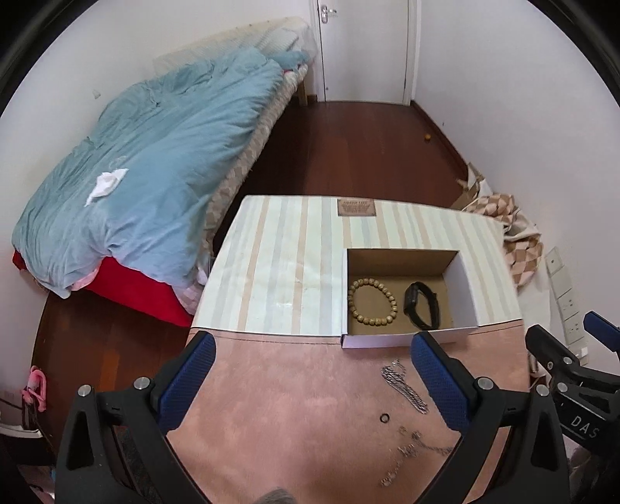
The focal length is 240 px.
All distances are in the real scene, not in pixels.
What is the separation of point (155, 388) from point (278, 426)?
0.26 metres

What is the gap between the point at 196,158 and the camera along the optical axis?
0.41m

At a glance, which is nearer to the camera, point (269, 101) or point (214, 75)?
point (269, 101)

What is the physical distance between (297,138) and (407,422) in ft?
5.49

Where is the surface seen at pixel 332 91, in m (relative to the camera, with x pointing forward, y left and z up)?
(1.867, -0.197, 1.668)

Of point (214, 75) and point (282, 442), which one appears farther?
point (214, 75)

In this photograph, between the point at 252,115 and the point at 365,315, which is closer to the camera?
the point at 365,315

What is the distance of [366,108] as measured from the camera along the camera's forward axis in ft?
5.98

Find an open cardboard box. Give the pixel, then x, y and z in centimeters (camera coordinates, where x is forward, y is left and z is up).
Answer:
(465, 283), at (28.1, -21.4, -2.9)

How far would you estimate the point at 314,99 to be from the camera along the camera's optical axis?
76.88 inches

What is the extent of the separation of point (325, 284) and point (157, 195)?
331 mm

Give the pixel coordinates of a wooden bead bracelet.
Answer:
[372,302]

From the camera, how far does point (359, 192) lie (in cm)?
114.7

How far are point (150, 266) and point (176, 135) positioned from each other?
0.32 m

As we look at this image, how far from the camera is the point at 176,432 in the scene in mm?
241

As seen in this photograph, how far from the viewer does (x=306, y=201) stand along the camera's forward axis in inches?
18.65

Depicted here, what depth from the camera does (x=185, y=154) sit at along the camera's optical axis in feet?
1.31

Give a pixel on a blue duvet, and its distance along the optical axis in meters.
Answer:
[155,155], 0.377 meters

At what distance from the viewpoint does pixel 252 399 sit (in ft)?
0.91

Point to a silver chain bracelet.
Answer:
(405, 390)

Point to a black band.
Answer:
(422,306)

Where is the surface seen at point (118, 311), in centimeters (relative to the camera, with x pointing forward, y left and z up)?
(83.9, 92.2, -23.1)
